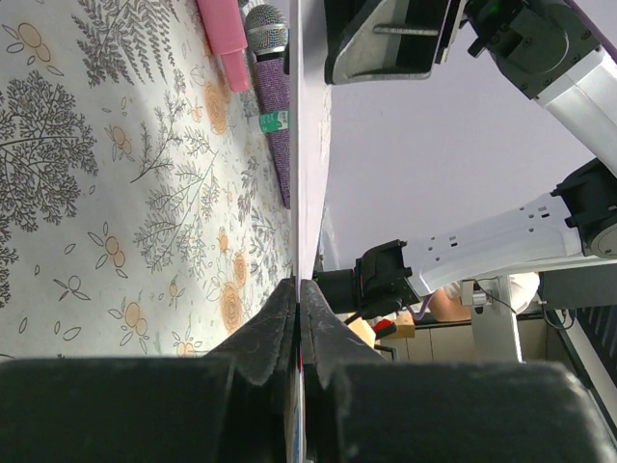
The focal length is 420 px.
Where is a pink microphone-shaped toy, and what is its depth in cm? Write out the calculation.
Pixel: (224, 38)
Edge pixels: (211, 48), (244, 38)
Size in pixels = sqrt((244 - 211)^2 + (48 - 38)^2) = 34 px
Actual size ≈ 3.0 cm
Depth = focal length * actual size / size in pixels = 420 * 3.0 / 34 = 37.1 cm
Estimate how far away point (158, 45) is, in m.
0.277
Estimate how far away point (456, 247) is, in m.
0.510
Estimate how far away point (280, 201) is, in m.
0.535
